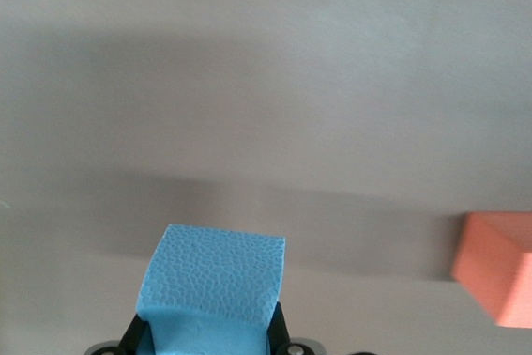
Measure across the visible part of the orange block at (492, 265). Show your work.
Physical span: about 7.6 cm
Opposite edges: (492, 212), (492, 316)
Span in the image = 316 - 212 = 104 px
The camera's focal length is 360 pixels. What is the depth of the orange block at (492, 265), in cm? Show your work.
Depth = focal length * physical span / span in the image = 360 * 7.6 / 104 = 26.3 cm
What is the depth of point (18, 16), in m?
0.242
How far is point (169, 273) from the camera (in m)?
0.156
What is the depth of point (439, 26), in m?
0.234
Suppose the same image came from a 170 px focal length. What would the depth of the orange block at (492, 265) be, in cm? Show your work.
Depth = focal length * physical span / span in the image = 170 * 7.6 / 104 = 12.4 cm
